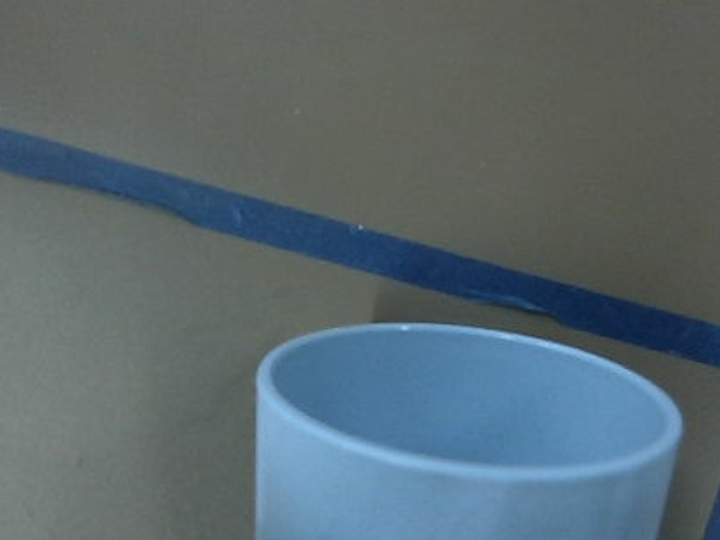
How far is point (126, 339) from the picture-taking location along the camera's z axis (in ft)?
0.633

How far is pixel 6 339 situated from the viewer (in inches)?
7.66

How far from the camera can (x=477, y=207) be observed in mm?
185

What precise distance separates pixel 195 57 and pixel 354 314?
6.8cm

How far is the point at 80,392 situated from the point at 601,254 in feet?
0.416

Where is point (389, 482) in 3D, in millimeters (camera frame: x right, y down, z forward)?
(4, 31, 117)

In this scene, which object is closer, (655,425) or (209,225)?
(655,425)

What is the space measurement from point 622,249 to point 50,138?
0.437 ft

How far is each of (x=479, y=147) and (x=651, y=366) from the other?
67 mm

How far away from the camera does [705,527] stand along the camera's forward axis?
0.622ft

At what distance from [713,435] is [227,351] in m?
0.119

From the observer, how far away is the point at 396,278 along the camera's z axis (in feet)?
0.615

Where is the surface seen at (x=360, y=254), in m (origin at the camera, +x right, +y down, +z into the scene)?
(0.000, -0.004, 0.187)

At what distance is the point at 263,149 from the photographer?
0.611 feet

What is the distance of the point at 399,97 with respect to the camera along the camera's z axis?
0.183m

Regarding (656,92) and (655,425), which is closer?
(655,425)

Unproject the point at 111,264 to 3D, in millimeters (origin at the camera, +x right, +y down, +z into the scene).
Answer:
(-57, -1, 191)

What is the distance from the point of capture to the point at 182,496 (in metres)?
0.196

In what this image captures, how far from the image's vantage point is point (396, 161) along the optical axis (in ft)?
0.605

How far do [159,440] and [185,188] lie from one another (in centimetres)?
6.0
